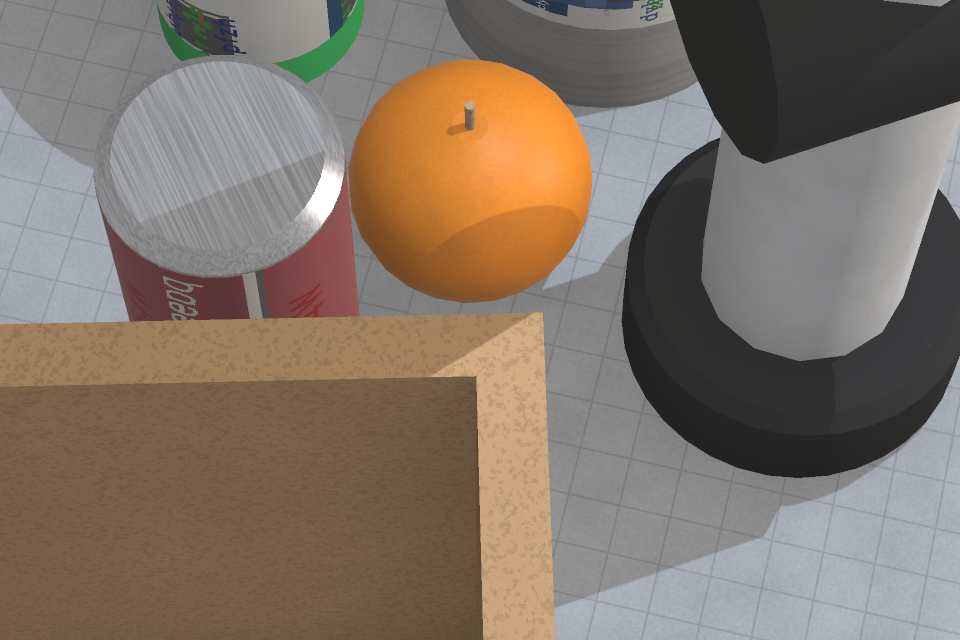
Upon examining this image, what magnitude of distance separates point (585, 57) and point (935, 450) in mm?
135

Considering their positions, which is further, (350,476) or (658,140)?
(658,140)

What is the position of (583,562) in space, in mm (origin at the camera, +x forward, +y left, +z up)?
(682, -26, -60)

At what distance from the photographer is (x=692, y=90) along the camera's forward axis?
739 mm

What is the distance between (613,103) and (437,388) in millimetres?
229

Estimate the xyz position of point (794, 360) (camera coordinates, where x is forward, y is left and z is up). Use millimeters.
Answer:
(667, -76, -10)

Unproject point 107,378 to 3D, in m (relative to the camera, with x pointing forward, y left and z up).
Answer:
(0.517, 0.070, -0.011)

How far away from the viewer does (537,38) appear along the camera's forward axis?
0.712m

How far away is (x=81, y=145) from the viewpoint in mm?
732

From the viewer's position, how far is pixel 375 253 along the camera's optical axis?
0.689 meters

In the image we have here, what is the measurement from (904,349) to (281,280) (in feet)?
0.557

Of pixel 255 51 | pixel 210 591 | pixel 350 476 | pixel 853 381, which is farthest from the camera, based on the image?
pixel 255 51

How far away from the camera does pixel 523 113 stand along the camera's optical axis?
674 mm

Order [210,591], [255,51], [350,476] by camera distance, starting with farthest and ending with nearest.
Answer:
[255,51], [210,591], [350,476]

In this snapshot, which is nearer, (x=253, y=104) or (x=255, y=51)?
(x=253, y=104)

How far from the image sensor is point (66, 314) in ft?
2.331

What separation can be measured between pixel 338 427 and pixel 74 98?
0.757ft

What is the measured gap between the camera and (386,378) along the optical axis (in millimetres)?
517

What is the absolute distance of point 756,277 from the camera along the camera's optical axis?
638 millimetres

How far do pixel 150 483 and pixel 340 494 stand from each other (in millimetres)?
39

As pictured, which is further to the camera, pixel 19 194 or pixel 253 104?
pixel 19 194

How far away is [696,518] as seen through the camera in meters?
0.687

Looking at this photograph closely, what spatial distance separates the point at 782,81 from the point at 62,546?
18.8 cm
